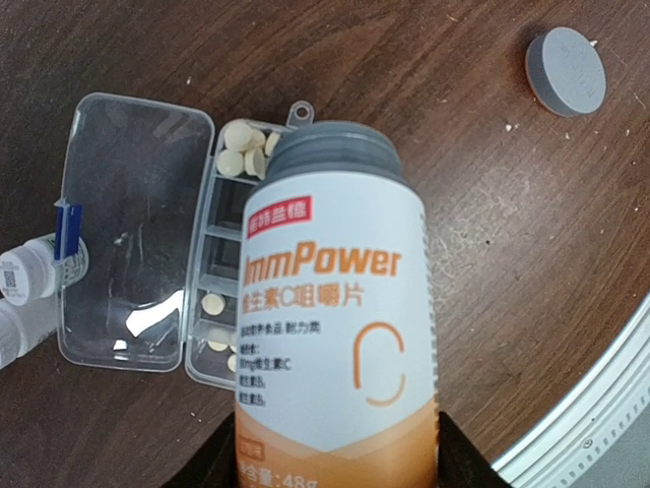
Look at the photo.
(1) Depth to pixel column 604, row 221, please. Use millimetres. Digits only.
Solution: 177
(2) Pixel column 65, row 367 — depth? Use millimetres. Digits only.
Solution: 169
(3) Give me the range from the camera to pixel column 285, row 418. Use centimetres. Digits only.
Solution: 6.0
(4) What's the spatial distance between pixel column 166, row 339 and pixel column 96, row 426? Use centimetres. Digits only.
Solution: 10.4
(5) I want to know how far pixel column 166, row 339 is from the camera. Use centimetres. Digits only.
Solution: 16.9
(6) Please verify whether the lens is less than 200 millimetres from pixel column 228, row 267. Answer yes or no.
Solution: yes
